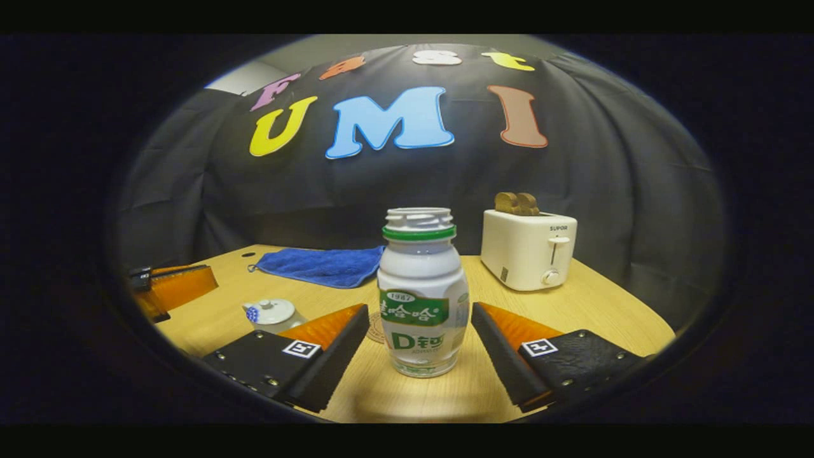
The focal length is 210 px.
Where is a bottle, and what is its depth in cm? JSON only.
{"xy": [420, 275], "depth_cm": 11.4}
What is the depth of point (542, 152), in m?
0.40
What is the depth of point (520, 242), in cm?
27.1
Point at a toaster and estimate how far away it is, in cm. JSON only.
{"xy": [526, 249], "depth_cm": 26.5}
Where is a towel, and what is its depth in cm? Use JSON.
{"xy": [334, 268], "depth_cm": 41.9}
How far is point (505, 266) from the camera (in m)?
0.31
